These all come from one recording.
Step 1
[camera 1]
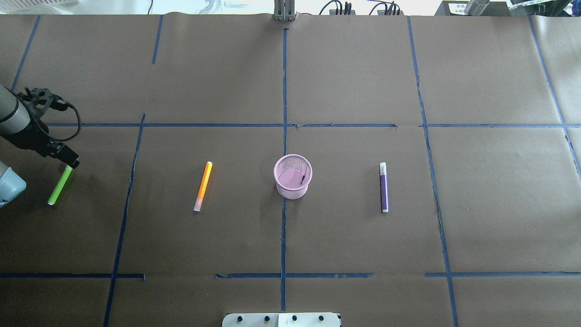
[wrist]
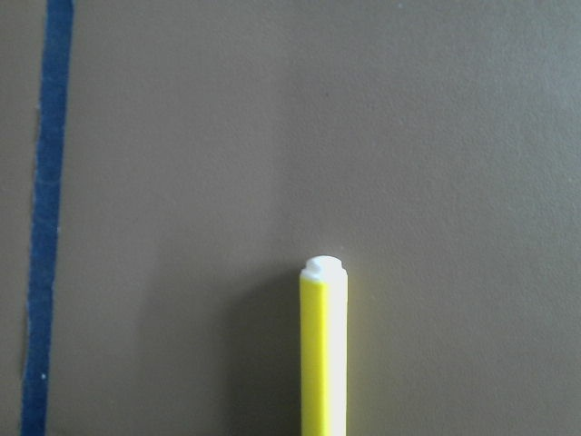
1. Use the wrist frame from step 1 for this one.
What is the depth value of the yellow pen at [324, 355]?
The camera is separated from the yellow pen at [324, 355] by 0.144 meters.
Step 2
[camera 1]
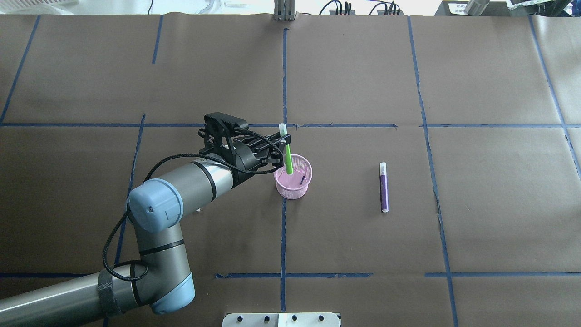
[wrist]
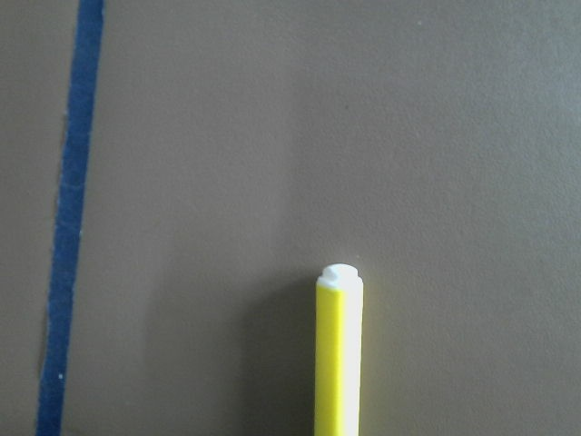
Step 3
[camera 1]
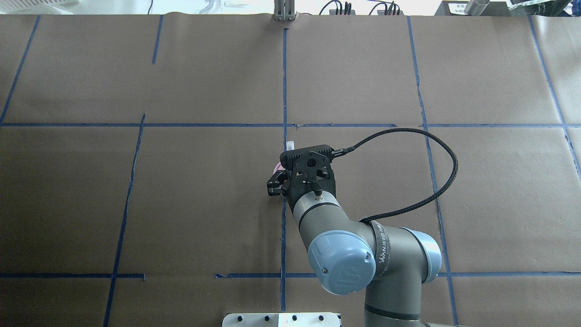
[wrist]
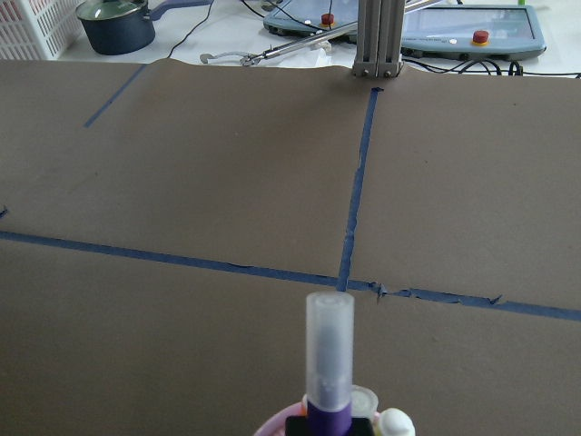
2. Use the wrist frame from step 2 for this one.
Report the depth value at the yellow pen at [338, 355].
Along the camera's viewing axis, the yellow pen at [338, 355] is 0.146 meters out.
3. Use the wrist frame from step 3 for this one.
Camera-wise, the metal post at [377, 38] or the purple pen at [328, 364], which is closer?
Of the metal post at [377, 38] and the purple pen at [328, 364], the lower depth value goes to the purple pen.
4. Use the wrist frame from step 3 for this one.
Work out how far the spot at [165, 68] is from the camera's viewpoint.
The distance from the camera to the spot at [165, 68] is 0.707 meters.
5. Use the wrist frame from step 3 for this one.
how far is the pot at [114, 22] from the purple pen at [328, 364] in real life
From the purple pen at [328, 364] to the pot at [114, 22] it is 1.039 meters.
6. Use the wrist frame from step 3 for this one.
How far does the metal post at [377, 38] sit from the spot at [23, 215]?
Measured in 3D, the distance from the spot at [23, 215] to the metal post at [377, 38] is 0.499 meters.
